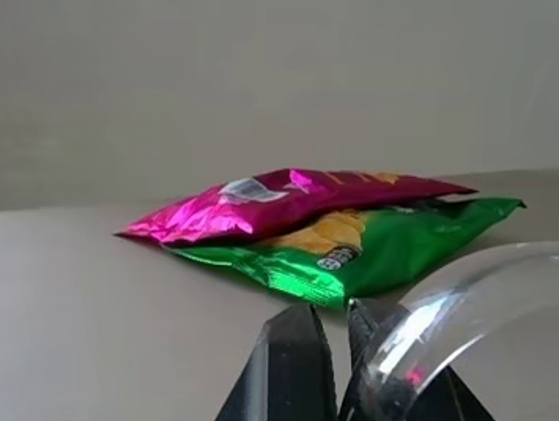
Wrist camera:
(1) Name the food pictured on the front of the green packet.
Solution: Golden-yellow chips or crisps
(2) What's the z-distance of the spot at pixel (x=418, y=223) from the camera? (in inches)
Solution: 13.6 inches.
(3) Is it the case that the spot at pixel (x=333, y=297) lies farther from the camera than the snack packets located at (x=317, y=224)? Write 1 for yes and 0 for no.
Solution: 0
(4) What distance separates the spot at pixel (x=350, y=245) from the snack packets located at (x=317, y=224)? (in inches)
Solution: 1.1 inches.
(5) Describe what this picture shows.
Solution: Two shiny snack packets, a pink one resting on a green one, lie on a pale surface against a plain wall, with dark gripper fingers and a clear curved object in the foreground.
